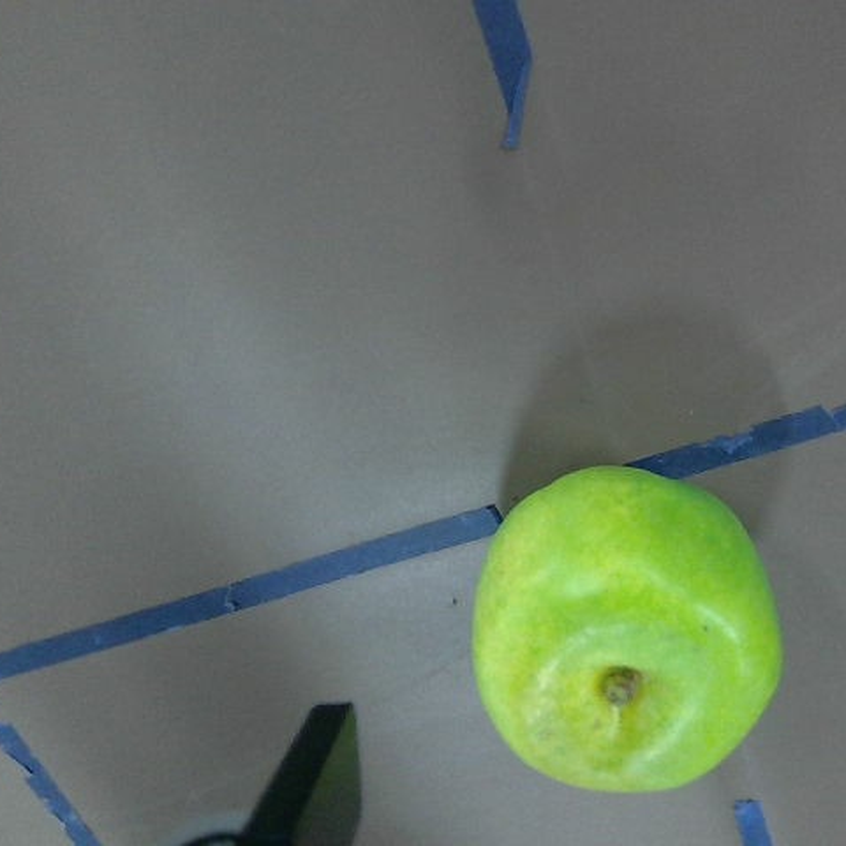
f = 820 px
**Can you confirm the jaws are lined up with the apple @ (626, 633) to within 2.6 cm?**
yes

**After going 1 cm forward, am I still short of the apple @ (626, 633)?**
yes

